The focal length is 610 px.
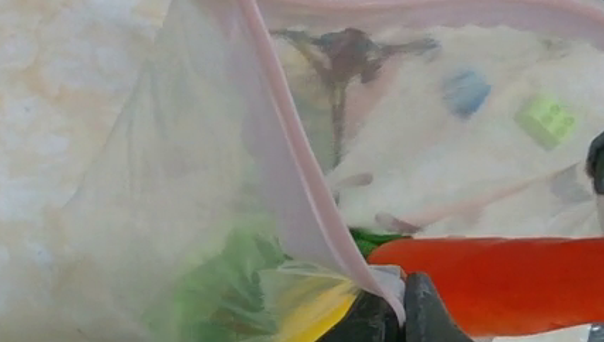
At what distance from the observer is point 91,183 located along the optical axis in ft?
1.53

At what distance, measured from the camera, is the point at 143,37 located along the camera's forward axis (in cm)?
52.2

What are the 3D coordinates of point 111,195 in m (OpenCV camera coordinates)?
(-0.135, 0.019, 0.466)

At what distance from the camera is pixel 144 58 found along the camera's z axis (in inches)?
20.25

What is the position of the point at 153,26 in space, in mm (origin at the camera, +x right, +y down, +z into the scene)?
(-117, -116, 527)

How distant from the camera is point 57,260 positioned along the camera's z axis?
0.44 meters

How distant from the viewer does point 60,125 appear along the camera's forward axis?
481 mm

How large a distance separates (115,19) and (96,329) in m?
0.25

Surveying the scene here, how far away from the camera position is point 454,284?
0.533 ft

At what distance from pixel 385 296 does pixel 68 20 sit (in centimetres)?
46.2

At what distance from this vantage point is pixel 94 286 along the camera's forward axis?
17.28 inches

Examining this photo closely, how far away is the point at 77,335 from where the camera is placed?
42.5 cm

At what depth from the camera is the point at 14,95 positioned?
19.08 inches

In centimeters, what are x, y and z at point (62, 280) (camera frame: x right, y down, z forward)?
(-15.9, 7.5, 43.8)
